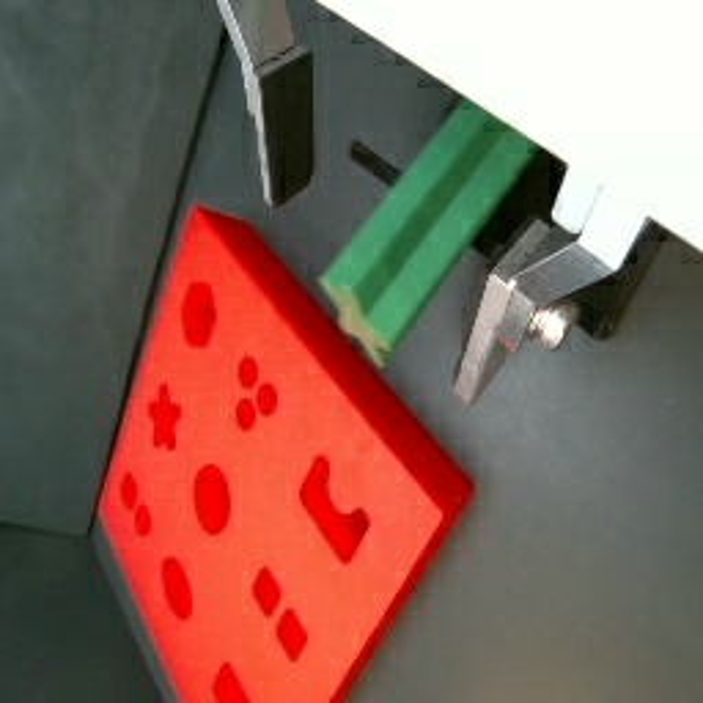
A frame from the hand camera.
Prompt: Which sits further from the lens, the point at (374, 26) or the point at (100, 413)? Format: JSON
Response: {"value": "point at (100, 413)"}

Prompt: Depth ordering question: the point at (262, 23) in front of the point at (135, 528) relative to the camera? Format: JSON
Response: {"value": true}

Prompt: Depth ordering question: the point at (503, 286) in front of the point at (443, 385) relative to the camera? Format: JSON
Response: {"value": true}

Prompt: What's the camera depth reading for the point at (657, 446), in cm? Format: JSON
Response: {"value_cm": 19.6}

Prompt: How far does the point at (503, 286) sit from the point at (374, 26), in cm? Format: JSON
Response: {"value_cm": 5.1}

